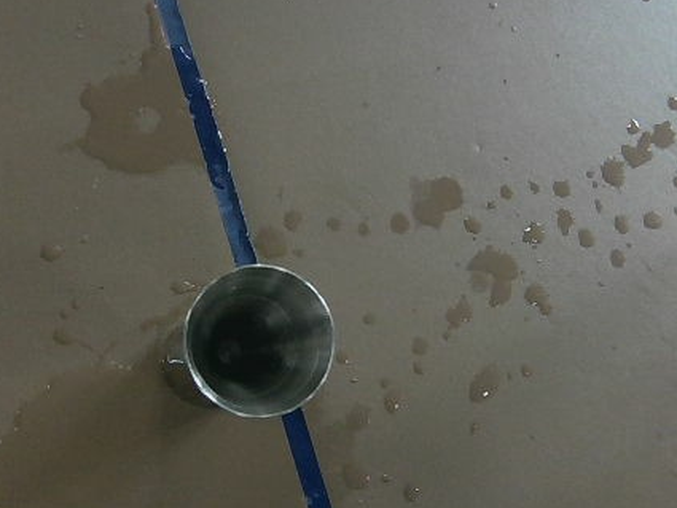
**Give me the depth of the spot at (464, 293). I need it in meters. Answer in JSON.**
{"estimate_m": 0.381}

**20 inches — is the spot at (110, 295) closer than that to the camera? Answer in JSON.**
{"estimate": true}

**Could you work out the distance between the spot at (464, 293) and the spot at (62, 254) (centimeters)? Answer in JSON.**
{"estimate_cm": 19.5}

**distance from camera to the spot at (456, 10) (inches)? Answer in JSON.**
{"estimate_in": 16.3}

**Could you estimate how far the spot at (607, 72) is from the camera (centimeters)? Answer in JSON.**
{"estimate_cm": 43.7}

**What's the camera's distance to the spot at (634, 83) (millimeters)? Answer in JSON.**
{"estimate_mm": 441}

